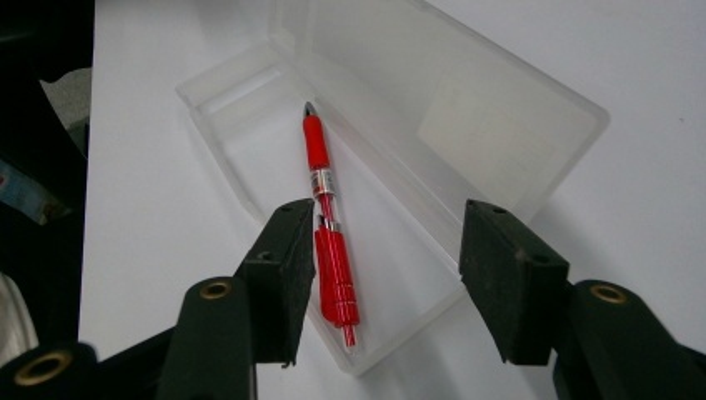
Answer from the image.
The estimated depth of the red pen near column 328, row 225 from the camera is 18cm.
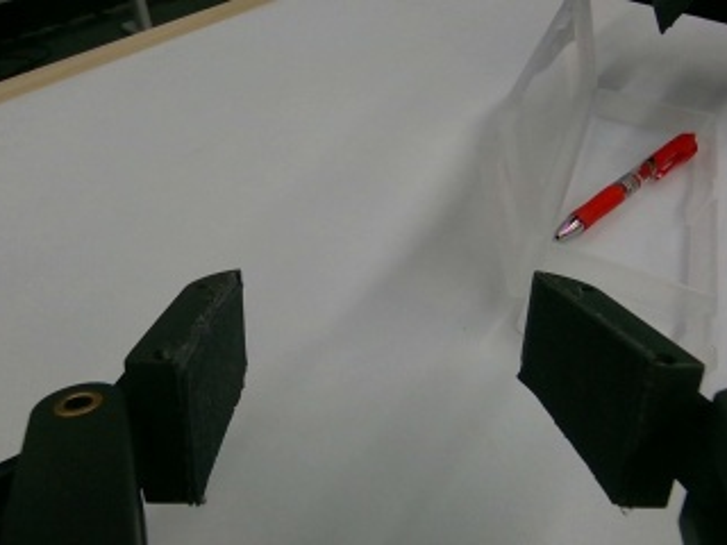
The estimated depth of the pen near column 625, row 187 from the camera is 27cm.
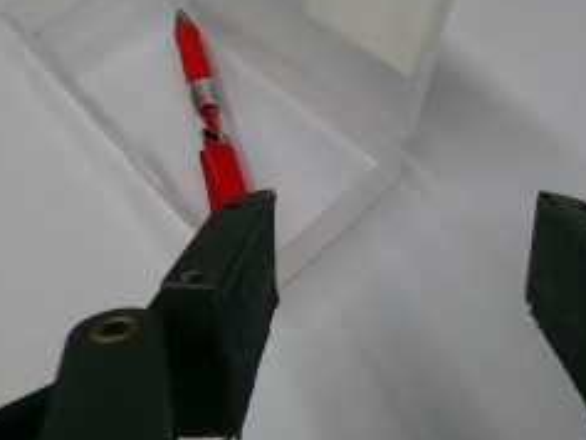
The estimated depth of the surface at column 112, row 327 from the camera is 7cm.
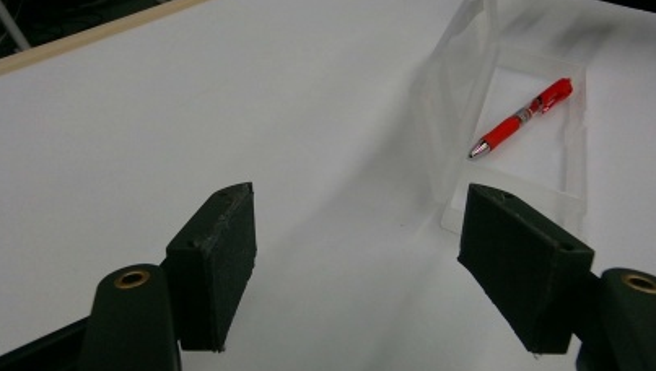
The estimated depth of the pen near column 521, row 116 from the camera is 26cm.
